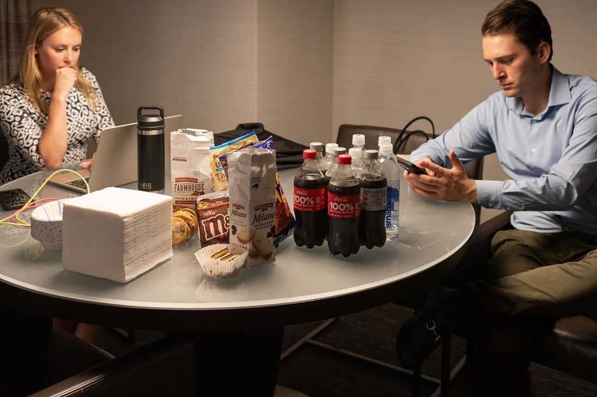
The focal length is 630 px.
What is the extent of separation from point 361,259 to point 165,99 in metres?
2.66

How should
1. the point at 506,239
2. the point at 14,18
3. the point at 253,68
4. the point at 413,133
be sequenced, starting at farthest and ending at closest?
the point at 14,18, the point at 253,68, the point at 413,133, the point at 506,239

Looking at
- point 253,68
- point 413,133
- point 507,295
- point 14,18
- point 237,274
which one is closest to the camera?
point 237,274

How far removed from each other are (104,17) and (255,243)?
3052mm

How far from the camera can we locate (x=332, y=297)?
1230 millimetres

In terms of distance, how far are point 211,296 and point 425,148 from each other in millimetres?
1344

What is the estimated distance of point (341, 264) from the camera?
141 centimetres

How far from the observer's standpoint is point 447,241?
1564 millimetres

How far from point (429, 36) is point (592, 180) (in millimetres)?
1714

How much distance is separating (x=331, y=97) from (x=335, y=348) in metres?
1.79

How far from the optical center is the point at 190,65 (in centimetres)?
365

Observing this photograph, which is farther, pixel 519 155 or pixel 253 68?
pixel 253 68

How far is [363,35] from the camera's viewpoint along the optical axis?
3.69 meters

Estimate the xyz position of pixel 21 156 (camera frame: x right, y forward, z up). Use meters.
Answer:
(-1.11, 2.55, 0.17)

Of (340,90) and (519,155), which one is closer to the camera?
(519,155)

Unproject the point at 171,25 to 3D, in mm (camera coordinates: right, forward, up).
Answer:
(-734, 3653, 1001)

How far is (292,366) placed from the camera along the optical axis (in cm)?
257

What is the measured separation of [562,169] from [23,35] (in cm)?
344

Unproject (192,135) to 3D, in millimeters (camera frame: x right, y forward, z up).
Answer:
(-265, 1585, 159)

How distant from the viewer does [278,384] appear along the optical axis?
95.3 inches

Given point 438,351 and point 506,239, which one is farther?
point 438,351

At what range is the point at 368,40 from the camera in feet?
12.1

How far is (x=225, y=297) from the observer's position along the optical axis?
1.23 metres
